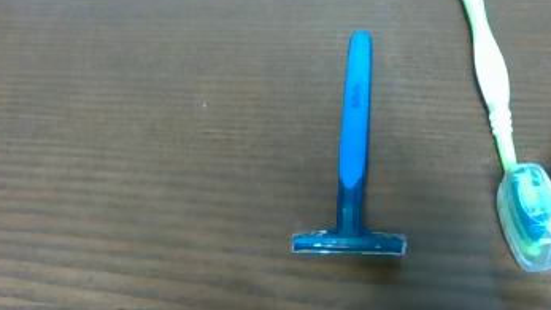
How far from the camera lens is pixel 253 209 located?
0.214 m

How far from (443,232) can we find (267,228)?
70 millimetres

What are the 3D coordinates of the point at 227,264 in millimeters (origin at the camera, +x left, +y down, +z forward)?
(18, 42, 202)

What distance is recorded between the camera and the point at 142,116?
250 mm

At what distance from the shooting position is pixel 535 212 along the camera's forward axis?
0.556 ft

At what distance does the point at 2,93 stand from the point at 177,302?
145 millimetres

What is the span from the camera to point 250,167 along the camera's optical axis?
22.5 centimetres

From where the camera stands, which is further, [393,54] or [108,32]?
[108,32]

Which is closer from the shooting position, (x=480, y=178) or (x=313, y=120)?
(x=480, y=178)

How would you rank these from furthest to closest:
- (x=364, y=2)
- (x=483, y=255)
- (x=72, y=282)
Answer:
(x=364, y=2) > (x=72, y=282) > (x=483, y=255)

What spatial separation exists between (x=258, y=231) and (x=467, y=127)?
0.101 m

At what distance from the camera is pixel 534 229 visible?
0.555 feet

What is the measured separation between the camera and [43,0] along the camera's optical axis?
30.7 centimetres

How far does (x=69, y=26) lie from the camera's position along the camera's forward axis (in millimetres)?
293

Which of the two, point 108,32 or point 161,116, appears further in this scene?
point 108,32

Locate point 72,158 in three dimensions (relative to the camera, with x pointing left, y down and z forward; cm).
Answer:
(8.7, 0.2, 24.3)

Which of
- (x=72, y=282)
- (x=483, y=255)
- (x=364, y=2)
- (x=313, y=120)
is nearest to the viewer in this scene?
(x=483, y=255)

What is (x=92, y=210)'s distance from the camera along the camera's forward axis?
22.6cm

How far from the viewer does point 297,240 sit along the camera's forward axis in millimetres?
199

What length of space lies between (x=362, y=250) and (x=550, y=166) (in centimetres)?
8.9

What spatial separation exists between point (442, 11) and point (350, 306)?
6.31 inches

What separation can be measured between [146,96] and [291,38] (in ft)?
0.244

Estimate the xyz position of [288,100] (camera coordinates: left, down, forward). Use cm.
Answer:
(-0.7, -2.5, 24.2)
